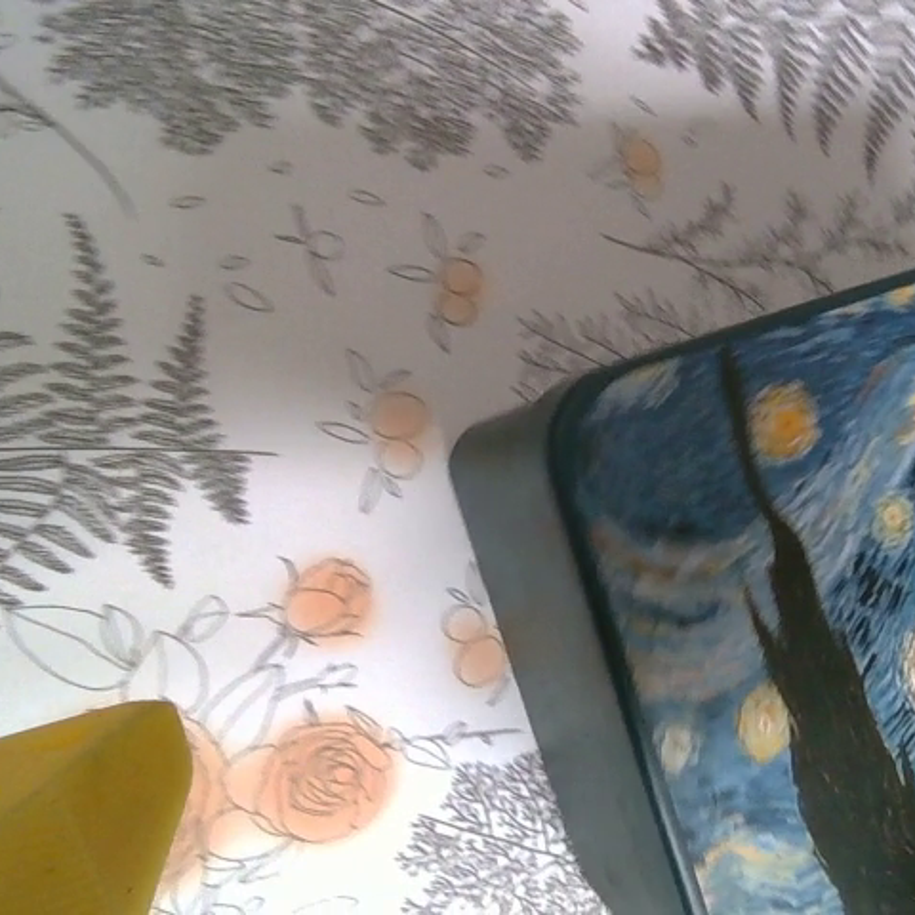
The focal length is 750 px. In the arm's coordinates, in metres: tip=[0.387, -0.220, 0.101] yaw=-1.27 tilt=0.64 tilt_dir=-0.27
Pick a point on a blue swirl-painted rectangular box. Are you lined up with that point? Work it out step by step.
Blue swirl-painted rectangular box: at (813, 519)
Going straight down, the gripper lands at: (418, 635)
Offset right in the image ≈ 0.048 m
Offset up in the image ≈ 0.026 m
Image right, in the arm's axes = (cos(yaw), sin(yaw)) = (cos(-1.27), sin(-1.27)) = (0.296, -0.955)
Image up, in the arm's axes = (-sin(yaw), cos(yaw)) = (0.955, 0.296)
Move = offset right × image right + offset up × image up = 0.048 × (0.296, -0.955) + 0.026 × (0.955, 0.296) = (0.039, -0.038) m
Target = tip + move = (0.387, -0.220) + (0.039, -0.038) = (0.426, -0.258) m
Distance to move = √(0.039² + (-0.038)²) = 0.054 m
Lined up (within 0.02 m)? 0.054 ≥ 0.02, so no
